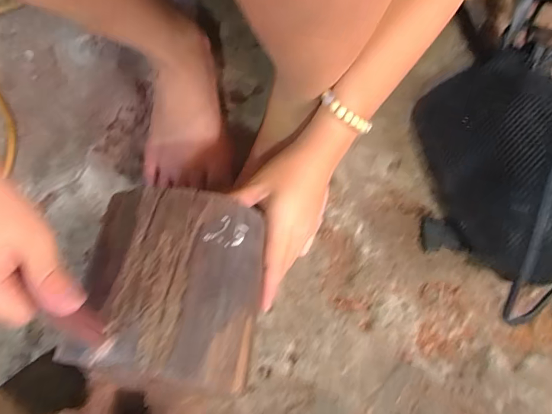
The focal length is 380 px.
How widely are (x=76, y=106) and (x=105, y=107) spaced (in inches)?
1.24

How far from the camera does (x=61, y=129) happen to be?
387 millimetres

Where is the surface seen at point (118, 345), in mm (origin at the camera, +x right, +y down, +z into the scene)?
(-89, 77, 214)

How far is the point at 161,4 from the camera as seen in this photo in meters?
0.285

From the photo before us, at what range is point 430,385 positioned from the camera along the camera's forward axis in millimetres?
320

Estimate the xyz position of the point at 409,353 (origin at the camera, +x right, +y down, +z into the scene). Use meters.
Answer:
(0.112, 0.123, 0.329)

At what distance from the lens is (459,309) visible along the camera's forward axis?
34.1 centimetres

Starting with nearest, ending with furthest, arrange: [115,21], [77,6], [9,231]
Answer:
1. [9,231]
2. [77,6]
3. [115,21]

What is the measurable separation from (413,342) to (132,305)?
235mm

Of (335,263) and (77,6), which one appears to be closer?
(77,6)

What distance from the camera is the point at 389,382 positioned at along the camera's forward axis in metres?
0.322

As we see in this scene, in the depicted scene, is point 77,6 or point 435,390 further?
point 435,390

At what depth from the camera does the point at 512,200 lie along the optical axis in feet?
1.015

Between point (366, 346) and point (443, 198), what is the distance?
0.149m

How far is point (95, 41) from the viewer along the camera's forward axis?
41.2 centimetres

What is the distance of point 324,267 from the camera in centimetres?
35.2

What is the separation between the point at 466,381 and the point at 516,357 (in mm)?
47

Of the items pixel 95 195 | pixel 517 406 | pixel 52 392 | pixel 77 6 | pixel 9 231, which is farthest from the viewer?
pixel 95 195

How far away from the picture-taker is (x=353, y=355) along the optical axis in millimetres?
327

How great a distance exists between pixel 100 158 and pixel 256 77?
0.183m

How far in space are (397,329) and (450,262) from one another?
0.075 meters

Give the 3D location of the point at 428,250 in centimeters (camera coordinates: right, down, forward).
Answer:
(13.3, 3.7, 34.2)

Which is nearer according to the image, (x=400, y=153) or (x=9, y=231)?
(x=9, y=231)
